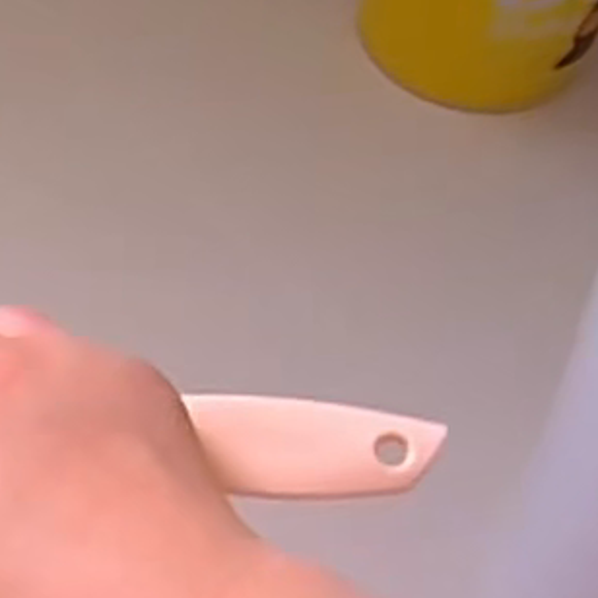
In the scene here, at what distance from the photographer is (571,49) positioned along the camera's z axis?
1.120m

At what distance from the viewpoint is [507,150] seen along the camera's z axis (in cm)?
106.0

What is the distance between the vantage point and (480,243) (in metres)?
1.031

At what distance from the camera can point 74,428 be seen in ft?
0.928

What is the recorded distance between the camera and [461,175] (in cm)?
106.6

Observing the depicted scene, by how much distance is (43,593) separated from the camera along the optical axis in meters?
0.258

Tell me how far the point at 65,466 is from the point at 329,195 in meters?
0.848

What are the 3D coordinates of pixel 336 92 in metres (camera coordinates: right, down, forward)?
(0.033, -0.186, 1.142)

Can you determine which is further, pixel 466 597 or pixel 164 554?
pixel 466 597

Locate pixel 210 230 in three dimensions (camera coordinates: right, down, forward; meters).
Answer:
(-0.080, -0.062, 1.128)

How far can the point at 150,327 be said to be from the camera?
1108 mm

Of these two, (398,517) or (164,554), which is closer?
(164,554)

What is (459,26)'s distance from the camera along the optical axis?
1.073m

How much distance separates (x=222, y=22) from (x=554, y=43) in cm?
31.0

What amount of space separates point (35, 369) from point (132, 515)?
0.046 metres

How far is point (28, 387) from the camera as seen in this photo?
287 mm

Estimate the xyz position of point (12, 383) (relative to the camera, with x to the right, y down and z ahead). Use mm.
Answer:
(-67, 20, 287)

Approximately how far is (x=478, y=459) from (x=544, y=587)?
0.200m

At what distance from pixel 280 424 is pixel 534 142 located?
0.765 metres

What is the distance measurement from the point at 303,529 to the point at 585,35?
1.667ft
